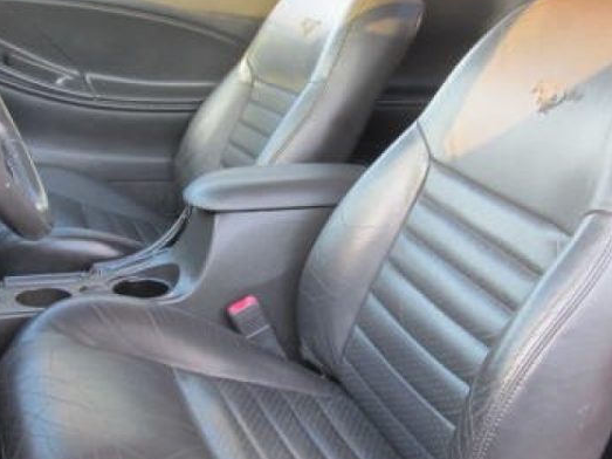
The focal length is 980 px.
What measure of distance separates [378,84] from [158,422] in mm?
1010

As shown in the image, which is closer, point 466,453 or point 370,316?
point 466,453

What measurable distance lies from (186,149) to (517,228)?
4.70 ft

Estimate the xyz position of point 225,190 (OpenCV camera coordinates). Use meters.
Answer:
(-0.14, -0.07, 1.70)

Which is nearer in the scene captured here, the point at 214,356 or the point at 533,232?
the point at 533,232

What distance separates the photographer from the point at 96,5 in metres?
2.81

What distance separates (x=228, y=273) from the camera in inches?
66.5

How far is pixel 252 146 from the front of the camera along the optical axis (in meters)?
2.25

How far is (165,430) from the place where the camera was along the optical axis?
123cm

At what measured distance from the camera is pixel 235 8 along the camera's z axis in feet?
9.41

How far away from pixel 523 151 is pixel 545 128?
0.04 meters

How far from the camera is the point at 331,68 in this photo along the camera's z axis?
1988 millimetres

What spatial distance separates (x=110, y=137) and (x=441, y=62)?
975mm

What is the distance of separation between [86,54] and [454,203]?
1755mm

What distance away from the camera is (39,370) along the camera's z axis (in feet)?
4.24

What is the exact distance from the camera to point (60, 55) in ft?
9.21

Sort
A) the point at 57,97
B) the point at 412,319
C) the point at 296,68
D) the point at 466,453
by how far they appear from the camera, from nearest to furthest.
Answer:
the point at 466,453 → the point at 412,319 → the point at 296,68 → the point at 57,97

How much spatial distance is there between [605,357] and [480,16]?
6.32 feet

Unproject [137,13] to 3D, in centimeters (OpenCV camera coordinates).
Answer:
(-49, -63, 283)

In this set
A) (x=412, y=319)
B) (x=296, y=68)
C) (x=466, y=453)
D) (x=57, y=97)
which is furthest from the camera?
(x=57, y=97)

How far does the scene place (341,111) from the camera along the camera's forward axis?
6.51 feet

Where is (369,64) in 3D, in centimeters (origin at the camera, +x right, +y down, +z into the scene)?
(13, -33, 200)

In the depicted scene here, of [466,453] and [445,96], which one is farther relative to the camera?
[445,96]
